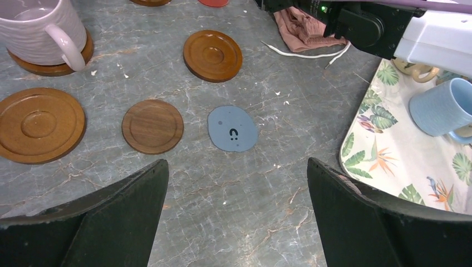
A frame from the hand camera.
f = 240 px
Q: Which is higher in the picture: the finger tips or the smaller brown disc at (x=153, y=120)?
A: the smaller brown disc at (x=153, y=120)
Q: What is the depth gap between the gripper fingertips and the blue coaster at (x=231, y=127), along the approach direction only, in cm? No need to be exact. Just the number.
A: 19
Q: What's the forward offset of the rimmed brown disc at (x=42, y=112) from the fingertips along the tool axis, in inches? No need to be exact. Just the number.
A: 6
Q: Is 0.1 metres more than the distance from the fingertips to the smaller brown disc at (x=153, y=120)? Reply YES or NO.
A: NO
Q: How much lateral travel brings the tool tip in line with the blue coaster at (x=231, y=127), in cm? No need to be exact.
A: left by 1
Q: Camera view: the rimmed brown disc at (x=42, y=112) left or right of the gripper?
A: left
